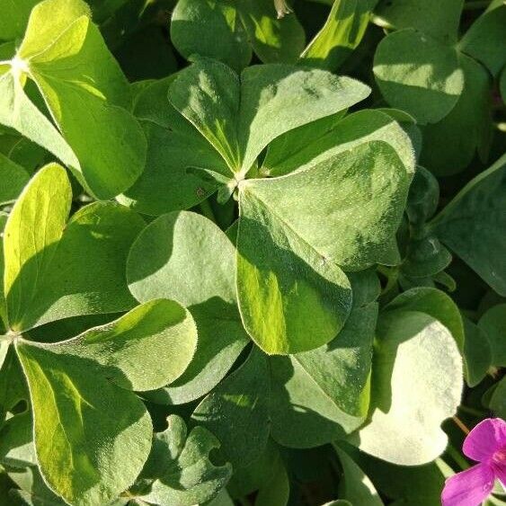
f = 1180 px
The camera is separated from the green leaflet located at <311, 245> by 14.8 cm.
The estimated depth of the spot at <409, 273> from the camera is 16.2 cm.
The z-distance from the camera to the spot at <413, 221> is 16.5 cm.
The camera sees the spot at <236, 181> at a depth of 15.1 cm.
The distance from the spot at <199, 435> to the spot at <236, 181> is 3.3 cm.
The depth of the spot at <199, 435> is 15.1 cm.
